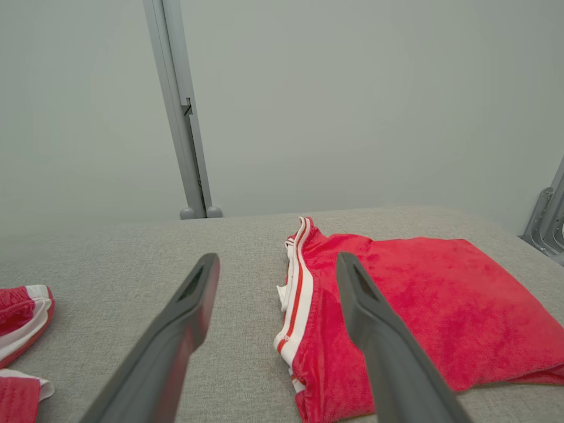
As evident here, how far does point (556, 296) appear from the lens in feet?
0.892

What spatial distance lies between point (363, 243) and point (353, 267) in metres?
0.198

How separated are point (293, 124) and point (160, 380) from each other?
749mm

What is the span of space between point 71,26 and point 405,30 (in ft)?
2.457

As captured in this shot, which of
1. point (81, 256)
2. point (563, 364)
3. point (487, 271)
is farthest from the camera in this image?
point (81, 256)

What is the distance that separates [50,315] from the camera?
0.781 feet

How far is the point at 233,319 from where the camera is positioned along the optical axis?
0.759 ft

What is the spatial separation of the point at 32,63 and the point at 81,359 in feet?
2.468

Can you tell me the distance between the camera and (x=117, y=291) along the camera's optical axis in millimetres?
267

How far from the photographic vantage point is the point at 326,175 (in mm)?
820

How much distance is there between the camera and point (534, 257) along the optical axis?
336 mm

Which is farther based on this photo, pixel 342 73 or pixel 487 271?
pixel 342 73

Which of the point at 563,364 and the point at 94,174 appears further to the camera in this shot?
the point at 94,174

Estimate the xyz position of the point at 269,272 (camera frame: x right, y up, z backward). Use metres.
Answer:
(-0.012, -0.062, -0.291)

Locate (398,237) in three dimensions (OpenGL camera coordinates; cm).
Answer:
(14.4, -3.3, -36.5)

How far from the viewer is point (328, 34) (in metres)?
0.703

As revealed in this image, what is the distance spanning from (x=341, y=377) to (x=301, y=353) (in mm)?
30

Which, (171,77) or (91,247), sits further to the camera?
(171,77)

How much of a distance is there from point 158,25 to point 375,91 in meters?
0.523

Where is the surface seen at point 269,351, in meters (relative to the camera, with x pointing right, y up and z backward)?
(-0.008, -0.102, -0.204)

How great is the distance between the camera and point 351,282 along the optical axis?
9.6 centimetres

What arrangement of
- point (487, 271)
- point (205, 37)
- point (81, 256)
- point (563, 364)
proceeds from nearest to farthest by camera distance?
point (563, 364)
point (487, 271)
point (81, 256)
point (205, 37)

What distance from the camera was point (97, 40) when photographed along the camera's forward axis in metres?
0.650
